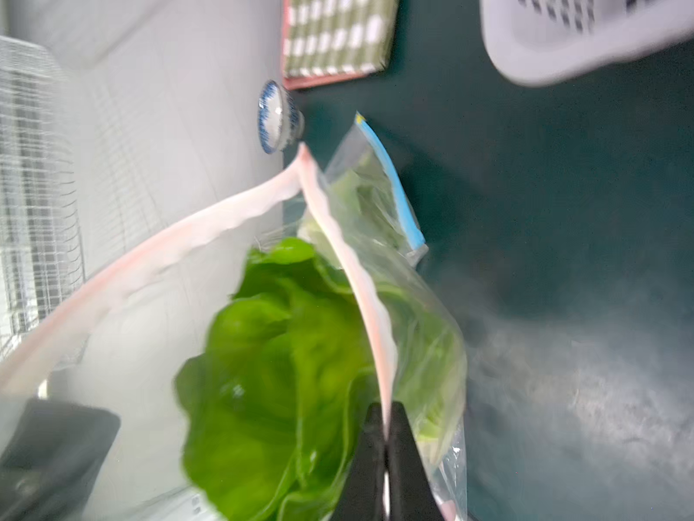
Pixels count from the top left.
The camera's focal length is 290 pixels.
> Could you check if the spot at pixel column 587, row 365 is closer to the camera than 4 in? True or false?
False.
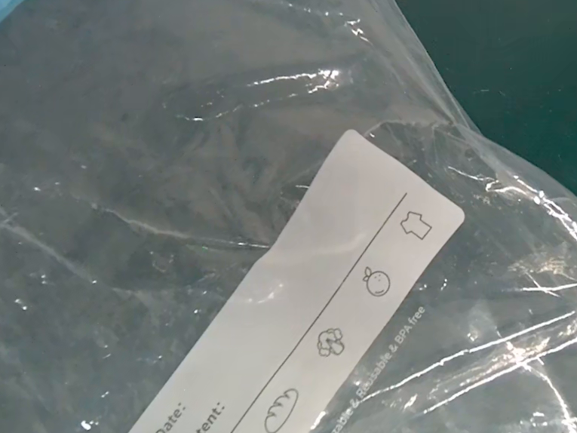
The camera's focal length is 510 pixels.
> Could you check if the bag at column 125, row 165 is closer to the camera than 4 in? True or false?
False.
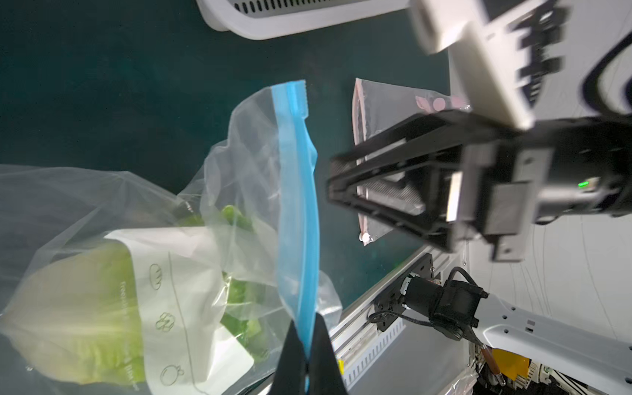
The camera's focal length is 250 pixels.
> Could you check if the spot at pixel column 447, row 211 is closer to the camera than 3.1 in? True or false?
False.
